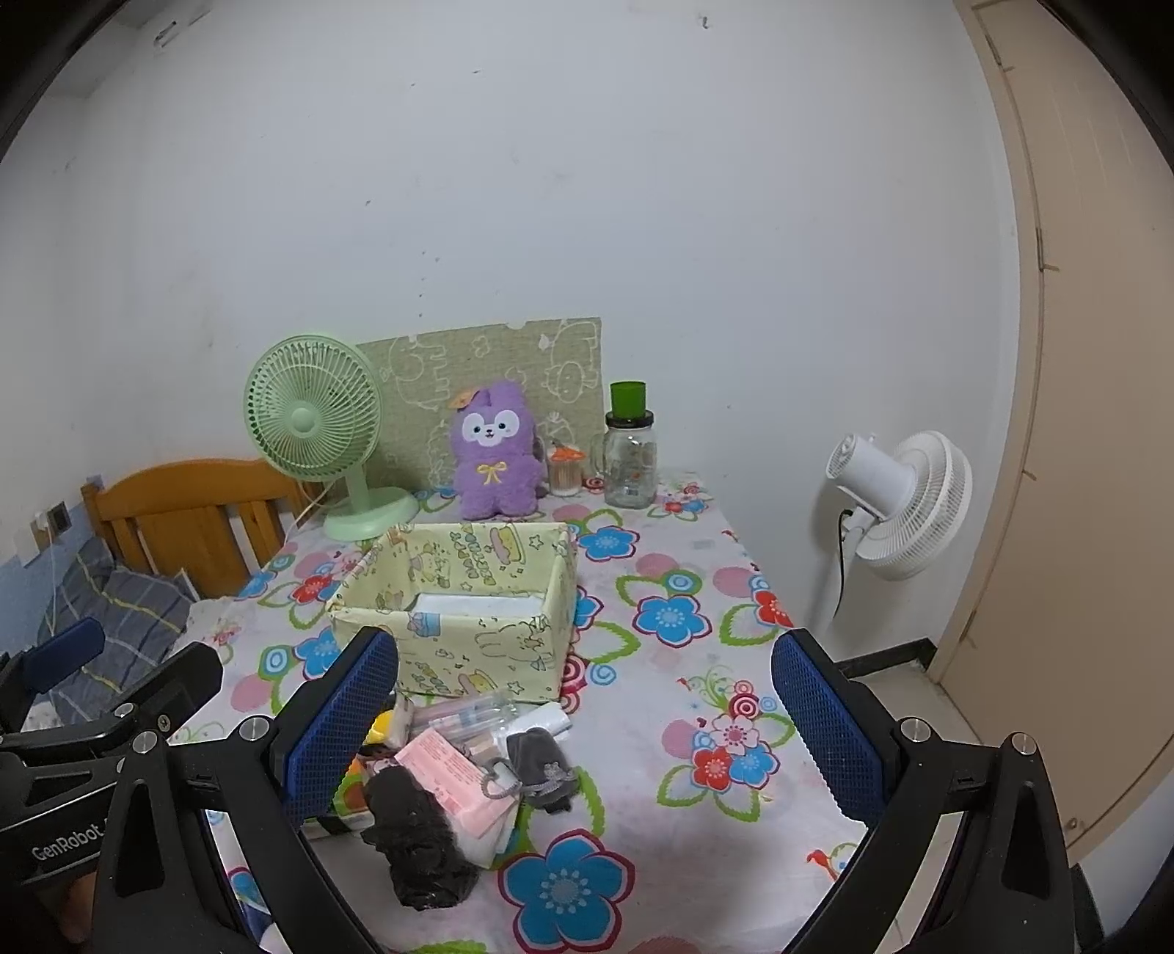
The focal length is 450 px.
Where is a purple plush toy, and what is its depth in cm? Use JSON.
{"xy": [496, 459], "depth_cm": 66.4}
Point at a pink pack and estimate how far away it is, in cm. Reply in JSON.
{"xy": [456, 786], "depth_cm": 24.9}
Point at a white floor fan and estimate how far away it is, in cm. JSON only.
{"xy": [903, 500], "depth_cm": 63.8}
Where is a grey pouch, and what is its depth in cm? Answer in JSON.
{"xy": [540, 764], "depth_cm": 25.8}
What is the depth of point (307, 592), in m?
0.51
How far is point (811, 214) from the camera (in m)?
0.62
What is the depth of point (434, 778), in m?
0.26
